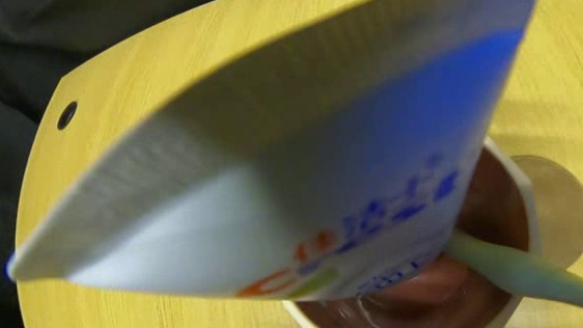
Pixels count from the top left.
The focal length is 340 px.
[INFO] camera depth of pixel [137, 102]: 46.5 centimetres.
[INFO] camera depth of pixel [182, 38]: 46.6 centimetres.
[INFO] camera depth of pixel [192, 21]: 47.0 centimetres.
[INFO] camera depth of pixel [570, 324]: 17.3 centimetres.
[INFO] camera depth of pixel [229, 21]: 42.8 centimetres.
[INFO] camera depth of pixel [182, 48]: 45.8 centimetres.
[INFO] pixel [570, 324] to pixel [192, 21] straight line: 64.2 centimetres.
